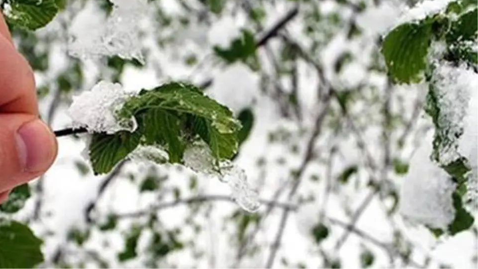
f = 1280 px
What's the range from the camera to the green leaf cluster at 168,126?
422 millimetres.
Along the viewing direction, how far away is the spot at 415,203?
558 millimetres.
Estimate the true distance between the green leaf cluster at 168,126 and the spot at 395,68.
106 millimetres.
